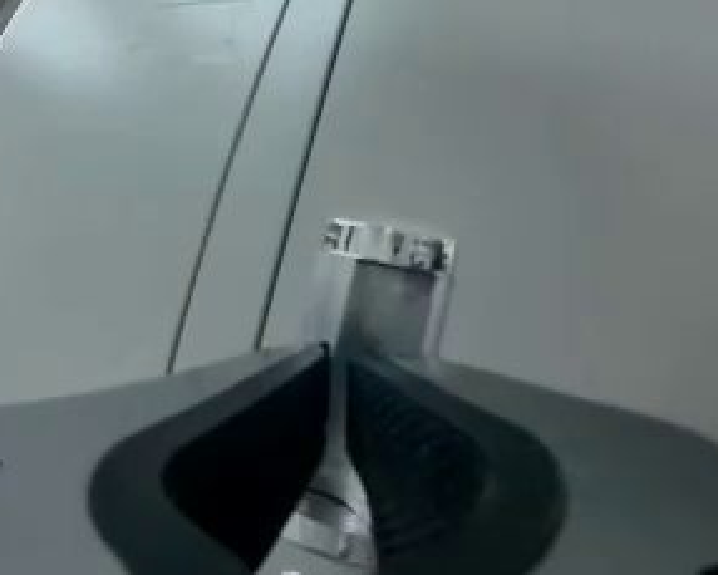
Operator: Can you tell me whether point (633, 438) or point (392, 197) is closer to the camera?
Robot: Point (633, 438) is nearer.
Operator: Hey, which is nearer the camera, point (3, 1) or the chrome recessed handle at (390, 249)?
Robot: The chrome recessed handle at (390, 249).
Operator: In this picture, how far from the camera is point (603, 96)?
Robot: Roughly 10.4 centimetres from the viewpoint.
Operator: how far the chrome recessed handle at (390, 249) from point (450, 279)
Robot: It's about 2.3 centimetres.
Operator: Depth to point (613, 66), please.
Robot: Maybe 10.3 centimetres.
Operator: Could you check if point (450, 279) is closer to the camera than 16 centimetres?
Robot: yes
